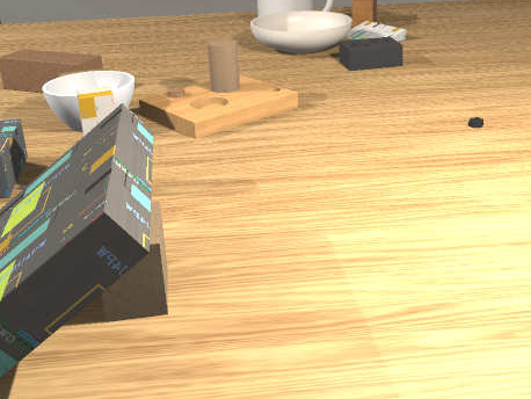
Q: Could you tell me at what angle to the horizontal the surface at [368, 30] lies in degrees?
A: 16
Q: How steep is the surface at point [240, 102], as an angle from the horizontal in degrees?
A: 2
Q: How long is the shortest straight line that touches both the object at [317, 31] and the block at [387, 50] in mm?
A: 23
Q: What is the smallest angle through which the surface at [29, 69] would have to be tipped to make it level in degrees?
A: 90
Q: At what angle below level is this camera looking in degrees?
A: 26
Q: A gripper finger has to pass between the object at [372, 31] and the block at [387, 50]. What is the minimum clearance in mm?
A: 66
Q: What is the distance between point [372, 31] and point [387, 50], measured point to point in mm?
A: 173
